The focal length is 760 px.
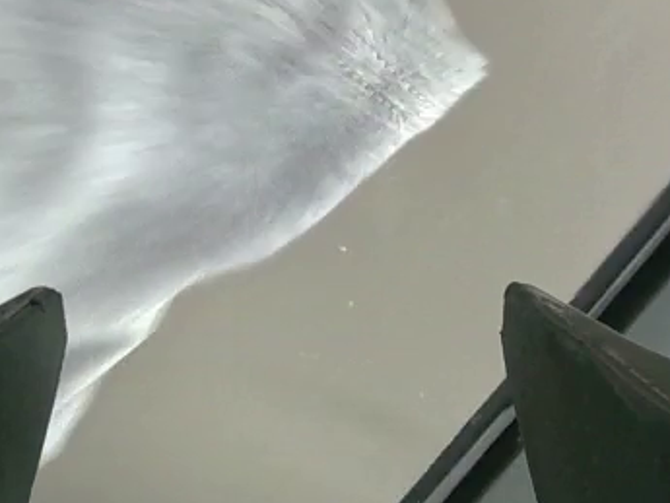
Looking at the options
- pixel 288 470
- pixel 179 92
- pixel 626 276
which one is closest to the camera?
pixel 179 92

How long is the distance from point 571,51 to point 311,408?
0.535 feet

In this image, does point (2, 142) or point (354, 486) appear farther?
point (354, 486)

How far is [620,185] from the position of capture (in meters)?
0.314

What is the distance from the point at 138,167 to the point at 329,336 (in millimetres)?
101

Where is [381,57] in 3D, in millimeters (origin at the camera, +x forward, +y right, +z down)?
(240, 15, -62)

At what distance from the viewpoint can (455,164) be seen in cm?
27.3

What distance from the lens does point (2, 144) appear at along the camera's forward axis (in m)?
0.201

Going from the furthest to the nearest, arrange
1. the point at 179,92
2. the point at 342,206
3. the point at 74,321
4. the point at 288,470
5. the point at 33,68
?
1. the point at 288,470
2. the point at 342,206
3. the point at 74,321
4. the point at 179,92
5. the point at 33,68

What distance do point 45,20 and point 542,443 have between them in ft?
0.508

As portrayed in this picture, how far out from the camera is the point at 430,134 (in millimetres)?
263

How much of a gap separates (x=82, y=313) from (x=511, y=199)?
6.36 inches

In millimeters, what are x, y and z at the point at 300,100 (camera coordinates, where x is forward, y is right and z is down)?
(235, -11, -47)

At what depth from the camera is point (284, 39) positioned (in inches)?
8.77

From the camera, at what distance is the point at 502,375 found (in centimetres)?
33.6

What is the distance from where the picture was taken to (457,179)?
277 millimetres

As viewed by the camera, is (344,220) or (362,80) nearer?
(362,80)

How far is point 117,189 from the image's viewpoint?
222 millimetres

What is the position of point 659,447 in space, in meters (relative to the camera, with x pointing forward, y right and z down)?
(0.091, 0.037, 0.022)

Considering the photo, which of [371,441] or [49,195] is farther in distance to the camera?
[371,441]

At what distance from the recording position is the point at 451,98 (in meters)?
0.259

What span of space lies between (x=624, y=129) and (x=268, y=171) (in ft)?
0.482

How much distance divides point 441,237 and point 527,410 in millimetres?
151
